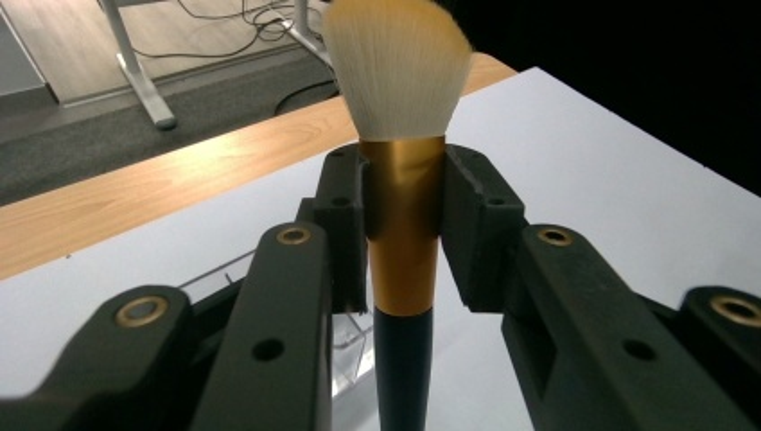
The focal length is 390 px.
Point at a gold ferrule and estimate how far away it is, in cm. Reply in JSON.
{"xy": [404, 171], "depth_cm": 10.2}
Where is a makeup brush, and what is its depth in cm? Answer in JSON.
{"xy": [397, 45], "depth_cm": 9.3}
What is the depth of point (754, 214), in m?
0.414
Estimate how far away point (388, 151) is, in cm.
10.1
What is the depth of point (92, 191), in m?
0.354
